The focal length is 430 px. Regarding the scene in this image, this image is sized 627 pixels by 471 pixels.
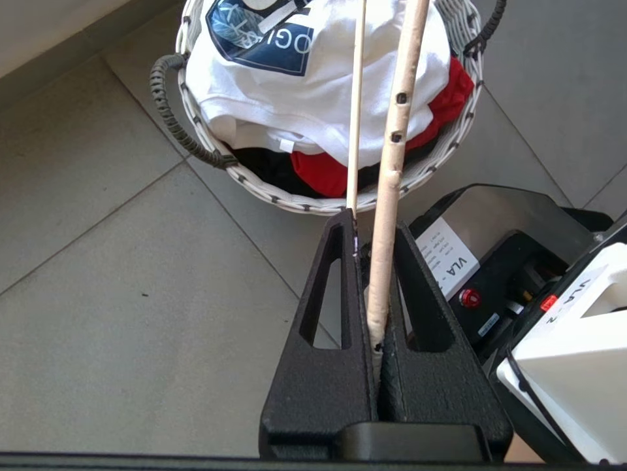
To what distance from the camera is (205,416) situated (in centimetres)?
78.9

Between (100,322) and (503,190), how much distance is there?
0.71m

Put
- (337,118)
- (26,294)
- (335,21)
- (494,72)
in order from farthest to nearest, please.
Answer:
(494,72)
(26,294)
(337,118)
(335,21)

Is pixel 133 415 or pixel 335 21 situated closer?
pixel 335 21

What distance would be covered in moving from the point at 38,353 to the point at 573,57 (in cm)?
128.2

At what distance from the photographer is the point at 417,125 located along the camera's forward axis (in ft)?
1.56

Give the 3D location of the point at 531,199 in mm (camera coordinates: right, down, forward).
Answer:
(346, -57, 667)

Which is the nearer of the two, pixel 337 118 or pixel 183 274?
pixel 337 118

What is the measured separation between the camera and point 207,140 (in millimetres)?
480

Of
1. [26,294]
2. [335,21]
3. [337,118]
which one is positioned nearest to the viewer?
[335,21]

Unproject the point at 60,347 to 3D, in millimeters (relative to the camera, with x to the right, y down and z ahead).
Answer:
(-439, 194, 747)

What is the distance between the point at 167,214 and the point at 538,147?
81.8cm

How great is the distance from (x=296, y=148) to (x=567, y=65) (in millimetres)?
834

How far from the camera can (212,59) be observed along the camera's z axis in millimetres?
443

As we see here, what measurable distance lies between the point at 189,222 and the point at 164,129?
0.584 ft

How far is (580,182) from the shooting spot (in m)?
0.98

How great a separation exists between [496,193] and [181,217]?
54.9 centimetres

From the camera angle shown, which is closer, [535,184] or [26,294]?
[26,294]

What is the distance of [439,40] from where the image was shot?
459mm

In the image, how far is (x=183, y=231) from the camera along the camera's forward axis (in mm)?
799

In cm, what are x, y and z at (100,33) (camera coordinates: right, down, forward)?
(-37.0, -35.0, 75.3)

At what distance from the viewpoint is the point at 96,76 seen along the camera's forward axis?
782 millimetres

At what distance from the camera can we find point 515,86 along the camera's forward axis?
956 mm
